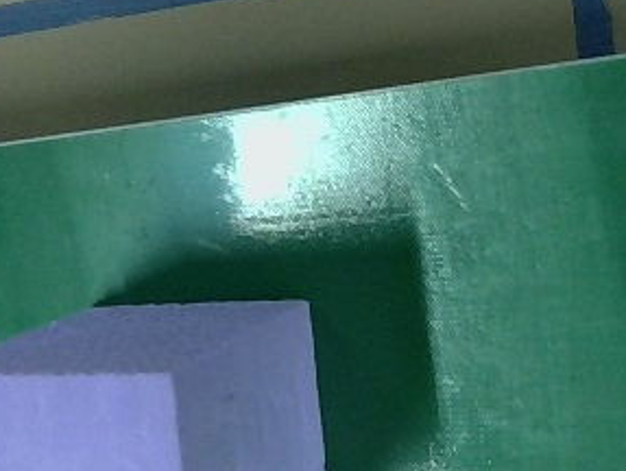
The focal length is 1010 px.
Need the farther of the surface at (155, 402) and the surface at (203, 90) from the camera.
The surface at (203, 90) is the more distant one.
How far off is the surface at (581, 232) from whoever took this picture?
It's roughly 21.1 cm from the lens.
Who is nearer to the camera, the surface at (9, 75) or the surface at (234, 430)?
Should be the surface at (234, 430).
